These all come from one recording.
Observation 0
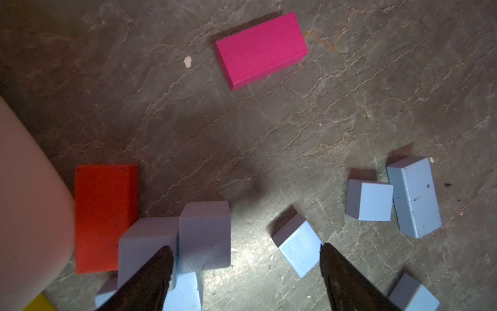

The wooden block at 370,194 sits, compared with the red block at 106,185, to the right in the photo.
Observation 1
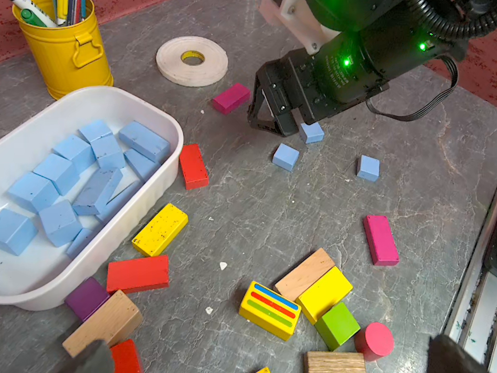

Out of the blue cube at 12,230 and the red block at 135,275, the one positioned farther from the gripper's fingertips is the blue cube.
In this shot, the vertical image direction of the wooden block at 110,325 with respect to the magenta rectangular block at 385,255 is down.
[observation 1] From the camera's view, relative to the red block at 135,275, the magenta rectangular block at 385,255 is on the right.
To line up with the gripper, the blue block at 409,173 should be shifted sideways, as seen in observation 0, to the left.
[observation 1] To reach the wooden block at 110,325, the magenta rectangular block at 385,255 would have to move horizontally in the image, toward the left.
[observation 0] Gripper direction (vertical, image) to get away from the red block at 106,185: down.
